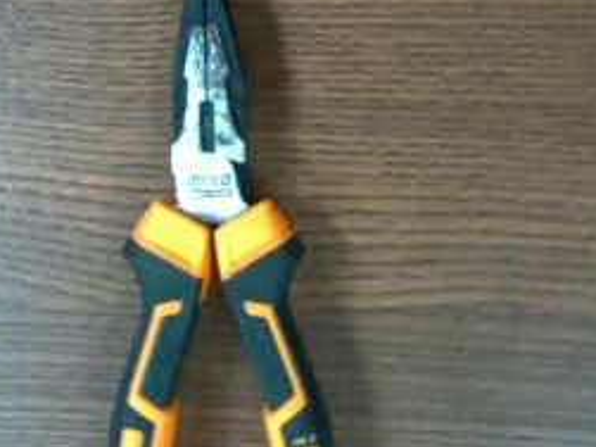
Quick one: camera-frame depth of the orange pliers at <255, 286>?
0.177 m.
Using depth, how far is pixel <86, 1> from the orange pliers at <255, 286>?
0.082 m.
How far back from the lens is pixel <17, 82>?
0.196 m.
